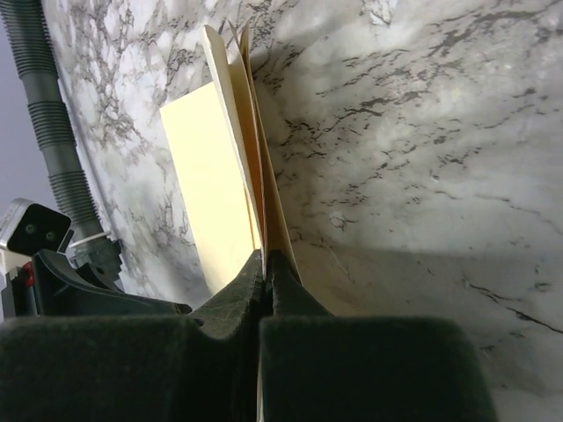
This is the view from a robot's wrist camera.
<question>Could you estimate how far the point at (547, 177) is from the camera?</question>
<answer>around 74 mm</answer>
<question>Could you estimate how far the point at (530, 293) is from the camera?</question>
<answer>around 84 mm</answer>
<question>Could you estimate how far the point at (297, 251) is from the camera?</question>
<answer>around 156 mm</answer>
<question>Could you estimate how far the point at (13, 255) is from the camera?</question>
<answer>around 267 mm</answer>
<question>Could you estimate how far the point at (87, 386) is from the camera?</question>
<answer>around 30 mm</answer>
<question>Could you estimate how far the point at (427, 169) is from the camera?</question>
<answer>around 95 mm</answer>
